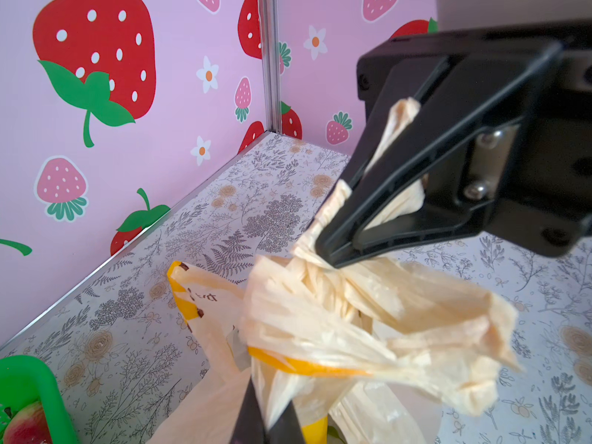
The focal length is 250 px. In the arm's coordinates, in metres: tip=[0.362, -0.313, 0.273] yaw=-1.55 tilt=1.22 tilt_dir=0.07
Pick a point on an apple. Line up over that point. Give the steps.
Apple: at (27, 429)
Going straight down, the gripper lands: below the image
Error right in the image ~ -0.277 m
Error up in the image ~ 0.013 m
Image right, in the arm's axes = (cos(yaw), sin(yaw)) = (cos(-1.55), sin(-1.55)) = (0.021, -1.000)
Image up, in the arm's axes = (-sin(yaw), cos(yaw)) = (1.000, 0.021)
Move = error right * image right + error up * image up = -0.277 * (0.021, -1.000) + 0.013 * (1.000, 0.021) = (0.007, 0.277) m
New position = tip + move = (0.362, -0.313) + (0.007, 0.277) = (0.369, -0.036) m
Length of the move = sqrt(0.007**2 + 0.277**2) = 0.277 m
Lined up before the move (within 0.02 m)? 0.277 >= 0.02, so no
